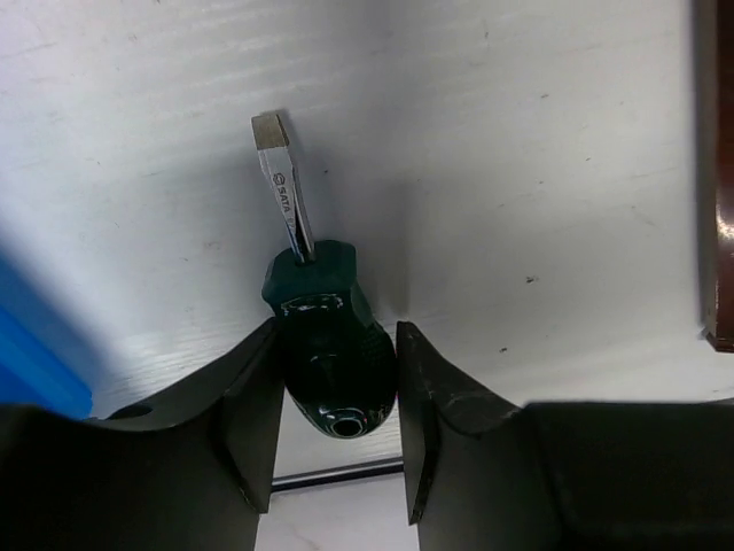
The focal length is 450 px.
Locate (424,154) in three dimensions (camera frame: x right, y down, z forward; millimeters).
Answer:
(17, -32, 114)

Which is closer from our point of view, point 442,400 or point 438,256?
point 442,400

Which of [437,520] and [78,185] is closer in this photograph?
[437,520]

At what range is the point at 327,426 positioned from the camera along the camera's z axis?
0.433ft

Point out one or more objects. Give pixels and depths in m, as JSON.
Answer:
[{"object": "stubby screwdriver", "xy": [333, 356], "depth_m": 0.122}]

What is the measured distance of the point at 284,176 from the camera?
10.9cm

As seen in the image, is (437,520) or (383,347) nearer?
(437,520)

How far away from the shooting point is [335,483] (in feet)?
0.744

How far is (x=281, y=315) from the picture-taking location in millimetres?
119

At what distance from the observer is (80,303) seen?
0.139m

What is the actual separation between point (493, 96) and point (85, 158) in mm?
99

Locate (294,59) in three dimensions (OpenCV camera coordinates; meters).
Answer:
(-0.014, -0.048, 0.097)

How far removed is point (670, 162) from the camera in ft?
0.393

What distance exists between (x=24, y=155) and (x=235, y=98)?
0.177 ft

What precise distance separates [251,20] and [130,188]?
5.3 cm

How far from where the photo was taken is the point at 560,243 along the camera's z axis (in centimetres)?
13.6

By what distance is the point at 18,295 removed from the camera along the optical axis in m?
0.135

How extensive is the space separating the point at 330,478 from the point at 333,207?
157 millimetres
